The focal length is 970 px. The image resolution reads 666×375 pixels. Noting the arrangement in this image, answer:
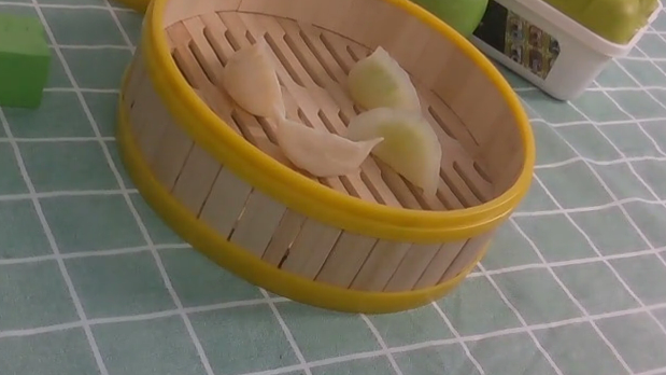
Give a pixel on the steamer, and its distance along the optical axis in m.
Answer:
(278, 216), 0.451 m

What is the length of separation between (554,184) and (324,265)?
0.919ft

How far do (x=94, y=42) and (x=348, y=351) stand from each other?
0.817 ft

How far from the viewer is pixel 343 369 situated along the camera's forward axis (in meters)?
0.467

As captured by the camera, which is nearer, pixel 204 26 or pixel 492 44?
pixel 204 26

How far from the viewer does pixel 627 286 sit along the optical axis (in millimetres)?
638

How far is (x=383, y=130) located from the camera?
541 millimetres

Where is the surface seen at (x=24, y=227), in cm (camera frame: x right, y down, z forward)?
(-14.5, 1.9, 44.3)

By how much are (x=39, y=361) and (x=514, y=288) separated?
11.66 inches

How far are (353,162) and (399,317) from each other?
8.5 centimetres

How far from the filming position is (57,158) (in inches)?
19.22

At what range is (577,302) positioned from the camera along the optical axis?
59.8 centimetres

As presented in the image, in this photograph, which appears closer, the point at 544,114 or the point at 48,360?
the point at 48,360

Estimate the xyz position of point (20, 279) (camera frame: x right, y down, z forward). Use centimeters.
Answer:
(-13.8, 4.1, 41.9)

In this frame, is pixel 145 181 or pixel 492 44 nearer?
pixel 145 181

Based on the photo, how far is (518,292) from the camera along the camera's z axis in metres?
0.580

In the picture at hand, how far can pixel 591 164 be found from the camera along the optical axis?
2.442 ft

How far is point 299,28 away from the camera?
0.608 meters
